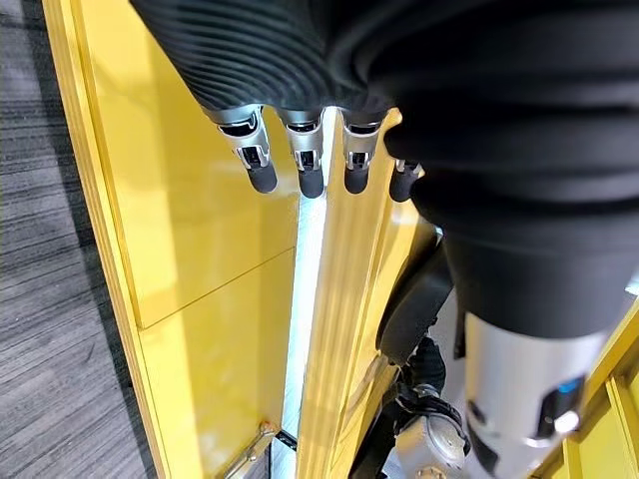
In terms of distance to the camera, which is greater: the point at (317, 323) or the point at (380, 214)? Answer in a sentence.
That would be the point at (317, 323).
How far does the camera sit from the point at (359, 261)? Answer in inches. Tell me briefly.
8.9 inches, roughly.
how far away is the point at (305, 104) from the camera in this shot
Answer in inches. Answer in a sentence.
I'd estimate 3.6 inches.
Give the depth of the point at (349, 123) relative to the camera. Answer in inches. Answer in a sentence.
The camera is 5.1 inches from the point at (349, 123).
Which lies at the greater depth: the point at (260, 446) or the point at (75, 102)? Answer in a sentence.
My answer is the point at (260, 446).
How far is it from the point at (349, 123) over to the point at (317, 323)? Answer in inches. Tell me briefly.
Looks like 7.5 inches.
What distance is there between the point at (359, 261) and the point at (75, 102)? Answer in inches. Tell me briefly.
Looks like 14.5 inches.
